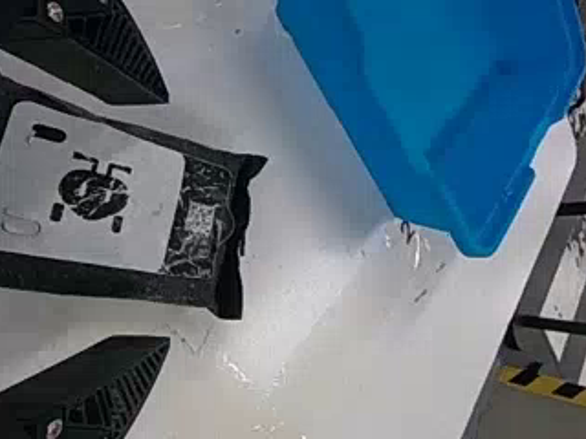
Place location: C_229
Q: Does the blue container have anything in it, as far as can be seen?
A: The part of the blue container in view looks empty.
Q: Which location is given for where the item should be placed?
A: C_229
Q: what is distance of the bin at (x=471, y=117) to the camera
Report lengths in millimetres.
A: Approximately 384 millimetres.
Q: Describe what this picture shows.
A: A black packet with a pale printed panel lies between two dark gripper fingers on a shiny white surface, with a blue bin nearby and black and yellow striped marking off to the side.
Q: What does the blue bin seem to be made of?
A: Plastic
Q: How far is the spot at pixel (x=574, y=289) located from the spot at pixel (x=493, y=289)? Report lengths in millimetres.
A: Approximately 2610 millimetres.
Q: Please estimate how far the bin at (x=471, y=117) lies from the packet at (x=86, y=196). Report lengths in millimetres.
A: Approximately 353 millimetres.
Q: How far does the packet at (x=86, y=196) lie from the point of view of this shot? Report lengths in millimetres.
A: Approximately 165 millimetres.
